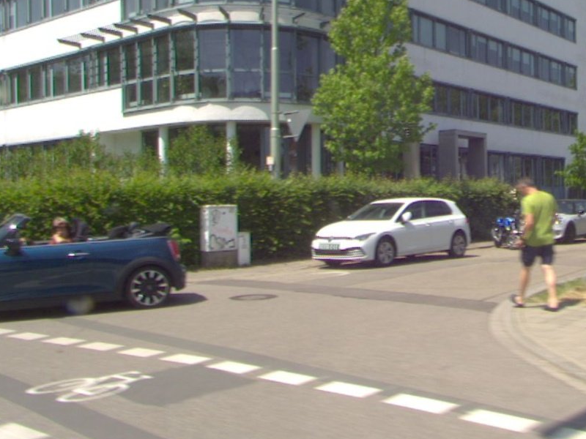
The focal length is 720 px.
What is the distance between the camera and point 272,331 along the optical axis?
8562mm

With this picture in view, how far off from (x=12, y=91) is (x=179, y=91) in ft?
36.9

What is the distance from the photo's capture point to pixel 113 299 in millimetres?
10825

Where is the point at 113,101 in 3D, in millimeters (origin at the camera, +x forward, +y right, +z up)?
(28156, -6402, 4195)

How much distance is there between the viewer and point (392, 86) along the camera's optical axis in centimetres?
2173

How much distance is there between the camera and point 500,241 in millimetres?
20784

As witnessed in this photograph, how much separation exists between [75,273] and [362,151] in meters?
13.7

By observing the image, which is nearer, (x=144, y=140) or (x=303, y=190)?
(x=303, y=190)

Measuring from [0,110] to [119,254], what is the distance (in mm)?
26521

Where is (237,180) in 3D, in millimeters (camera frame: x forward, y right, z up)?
(17332, -1220, 875)

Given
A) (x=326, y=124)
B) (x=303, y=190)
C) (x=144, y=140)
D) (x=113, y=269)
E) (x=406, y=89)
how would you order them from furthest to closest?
(x=144, y=140) → (x=326, y=124) → (x=406, y=89) → (x=303, y=190) → (x=113, y=269)

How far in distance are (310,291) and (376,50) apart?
12.8 metres

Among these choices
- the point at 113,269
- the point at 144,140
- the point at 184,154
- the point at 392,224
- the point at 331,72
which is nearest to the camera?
the point at 113,269

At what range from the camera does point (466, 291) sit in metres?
11.4

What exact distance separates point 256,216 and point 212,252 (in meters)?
1.39

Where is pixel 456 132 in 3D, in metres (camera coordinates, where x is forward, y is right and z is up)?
(33.49, 7.75, 4.02)

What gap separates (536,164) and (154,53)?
83.4 feet

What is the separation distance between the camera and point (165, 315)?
10.3 meters

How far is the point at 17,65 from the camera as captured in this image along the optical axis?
33.5 metres

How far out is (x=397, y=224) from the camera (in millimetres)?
15711

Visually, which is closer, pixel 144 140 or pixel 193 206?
pixel 193 206

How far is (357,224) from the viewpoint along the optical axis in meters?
15.9
